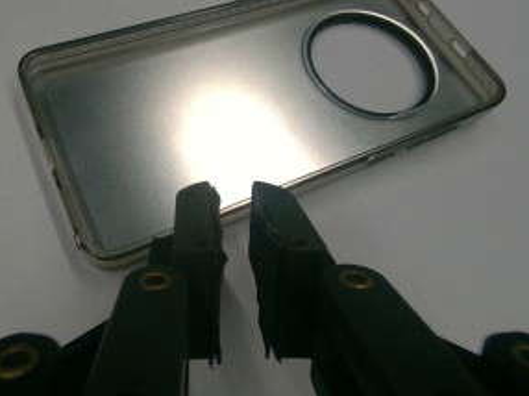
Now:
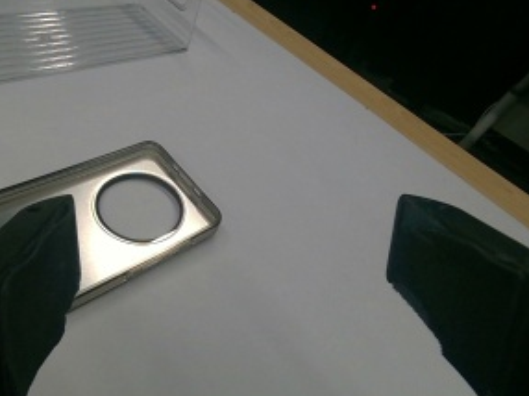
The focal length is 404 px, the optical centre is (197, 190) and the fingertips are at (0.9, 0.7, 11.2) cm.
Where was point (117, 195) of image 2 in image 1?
[334, 44]
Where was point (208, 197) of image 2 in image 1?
[480, 56]
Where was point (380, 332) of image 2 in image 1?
out of view
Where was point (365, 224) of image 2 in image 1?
out of view
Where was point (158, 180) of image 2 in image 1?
[391, 28]
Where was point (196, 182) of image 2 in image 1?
[461, 30]
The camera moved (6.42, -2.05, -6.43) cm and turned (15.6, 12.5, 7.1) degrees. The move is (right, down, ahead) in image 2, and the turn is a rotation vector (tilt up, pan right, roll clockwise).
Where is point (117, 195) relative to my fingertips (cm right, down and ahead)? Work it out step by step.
In image 1: (334, 44)
Lens distortion: small
Without the rotation = (334, 44) rotated by (-15.6, -12.5, -7.1) degrees = (225, 155)
Shift in x = 225 - 117 = 108 px
Pixels from centre = 225 - 197 = 28 px
Depth = (focal length * move right - pixels from centre * move ahead) / shift = (404 * 6.42 - 28 * (-6.43)) / 108 = (2593.68 - (-180.04)) / 108 = 2773.72 / 108 = 25.7 cm
Right of the camera = (x - centre x) * depth / focal length = (117 - 197) * 25.7 / 404 = -5.1 cm
Down from the camera = (y - centre y) * depth / focal length = (195 - 190) * 25.7 / 404 = 0.3 cm
From the fingertips = (right, down, depth) - fingertips = (-5.1, 0.3, 25.7) - (0.9, 0.7, 11.2) = (-6.0, -0.4, 14.5) cm
Is that point where the fingertips would close? no
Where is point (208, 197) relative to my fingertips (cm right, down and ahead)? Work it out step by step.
In image 1: (480, 56)
Lens distortion: small
Without the rotation = (480, 56) rotated by (-15.6, -12.5, -7.1) degrees = (344, 155)
Shift in x = 344 - 208 = 136 px
Pixels from centre = 344 - 197 = 147 px
Depth = (focal length * move right - pixels from centre * move ahead) / shift = (404 * 6.42 - 147 * (-6.43)) / 136 = (2593.68 - (-945.21)) / 136 = 3538.89 / 136 = 26.0 cm
Right of the camera = (x - centre x) * depth / focal length = (208 - 197) * 26.0 / 404 = 0.7 cm
Down from the camera = (y - centre y) * depth / focal length = (197 - 190) * 26.0 / 404 = 0.5 cm
From the fingertips = (right, down, depth) - fingertips = (0.7, 0.5, 26.0) - (0.9, 0.7, 11.2) = (-0.2, -0.2, 14.8) cm
Is that point where the fingertips would close? no
